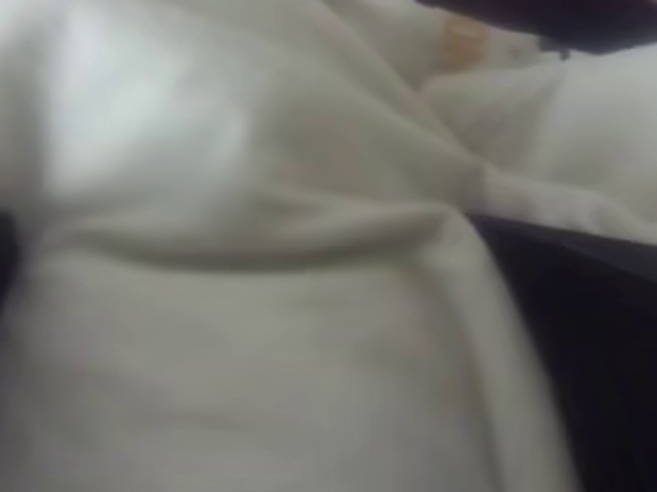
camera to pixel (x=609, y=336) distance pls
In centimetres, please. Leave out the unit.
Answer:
7.3
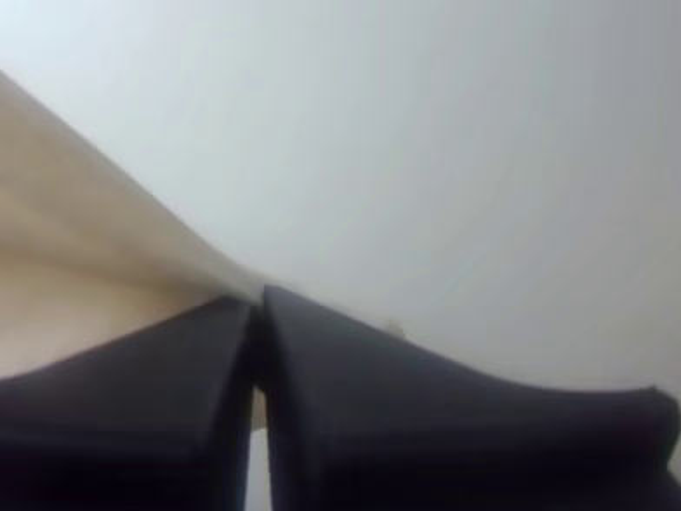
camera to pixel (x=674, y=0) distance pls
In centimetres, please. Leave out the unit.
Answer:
47.6
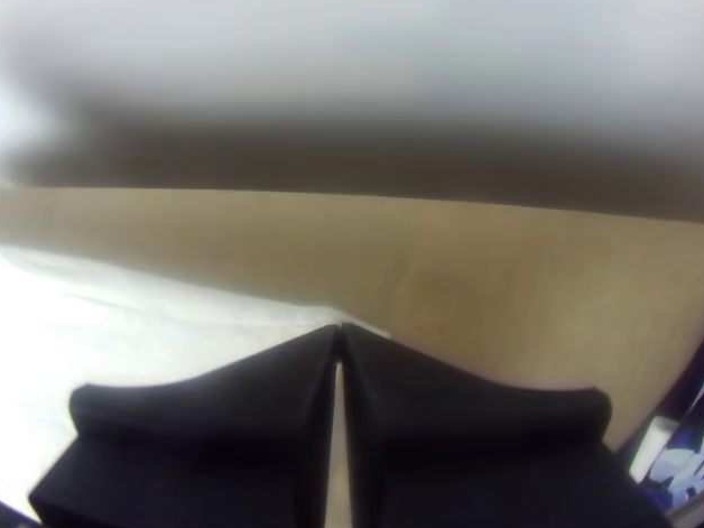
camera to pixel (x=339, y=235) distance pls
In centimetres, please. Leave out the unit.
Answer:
17.3
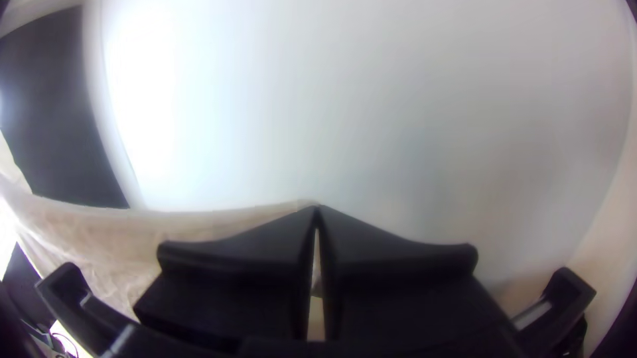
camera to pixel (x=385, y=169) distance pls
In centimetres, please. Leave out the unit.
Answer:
39.0
